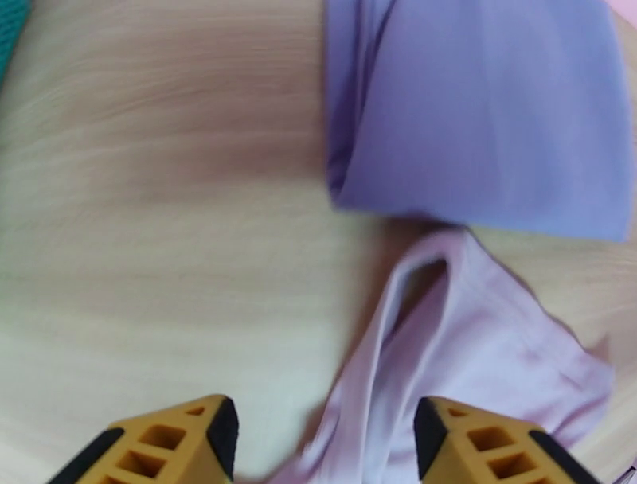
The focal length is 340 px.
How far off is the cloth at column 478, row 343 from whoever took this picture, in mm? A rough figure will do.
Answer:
Roughly 182 millimetres
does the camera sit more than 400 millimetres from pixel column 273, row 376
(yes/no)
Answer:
No
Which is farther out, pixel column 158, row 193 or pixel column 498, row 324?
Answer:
Pixel column 498, row 324
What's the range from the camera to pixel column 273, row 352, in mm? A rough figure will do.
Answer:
Roughly 172 millimetres
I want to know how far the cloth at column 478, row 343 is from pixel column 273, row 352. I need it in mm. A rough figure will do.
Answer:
Roughly 122 millimetres
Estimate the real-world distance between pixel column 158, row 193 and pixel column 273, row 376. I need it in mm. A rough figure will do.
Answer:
Roughly 115 millimetres
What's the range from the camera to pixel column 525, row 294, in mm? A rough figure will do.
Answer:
Roughly 181 millimetres
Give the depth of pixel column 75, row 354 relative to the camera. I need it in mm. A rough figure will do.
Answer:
Roughly 162 millimetres
